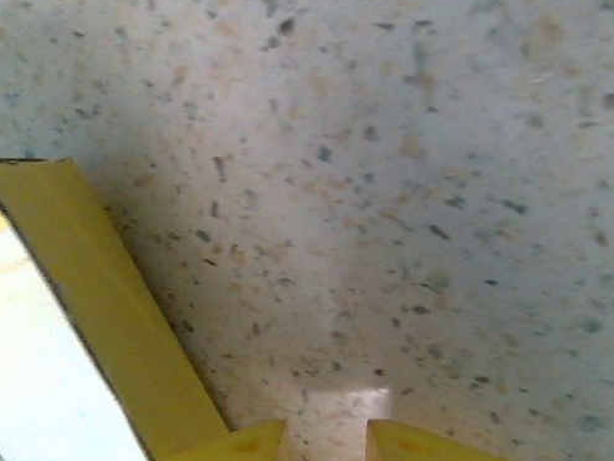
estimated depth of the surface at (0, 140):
12 centimeters
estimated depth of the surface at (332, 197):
8 centimeters
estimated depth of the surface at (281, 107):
8 centimeters
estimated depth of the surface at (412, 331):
9 centimeters
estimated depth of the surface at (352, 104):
8 centimeters
